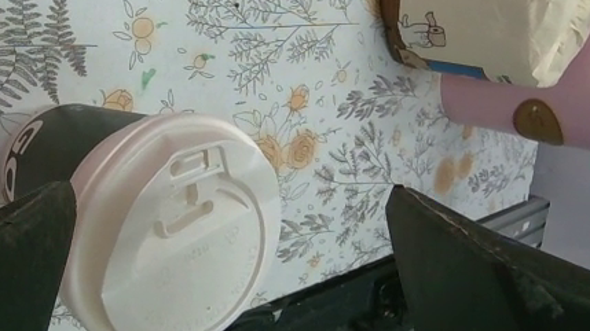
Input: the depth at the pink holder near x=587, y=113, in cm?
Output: 41.0 cm
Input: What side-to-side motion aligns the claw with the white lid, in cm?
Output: left by 1.7 cm
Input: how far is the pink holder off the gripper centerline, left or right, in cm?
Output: right by 27.0 cm
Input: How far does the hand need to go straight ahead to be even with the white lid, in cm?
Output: 1.3 cm
